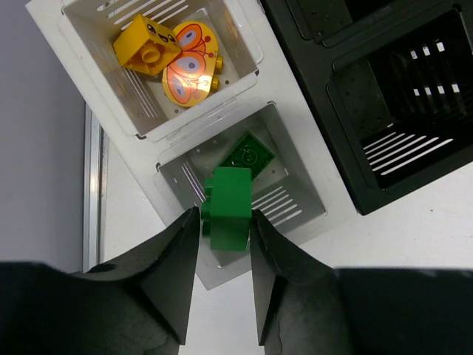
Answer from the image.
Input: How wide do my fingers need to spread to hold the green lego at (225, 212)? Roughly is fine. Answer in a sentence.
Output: The span of the green lego at (225, 212) from edge to edge is 24 millimetres.
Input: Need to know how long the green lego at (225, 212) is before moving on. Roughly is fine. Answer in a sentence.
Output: End to end, the green lego at (225, 212) spans about 42 millimetres.
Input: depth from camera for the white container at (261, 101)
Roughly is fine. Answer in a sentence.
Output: Seen from the camera, the white container at (261, 101) lies at a depth of 159 millimetres.
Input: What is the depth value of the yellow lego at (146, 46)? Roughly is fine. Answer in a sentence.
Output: From the viewpoint of this photo, the yellow lego at (146, 46) is 198 millimetres away.
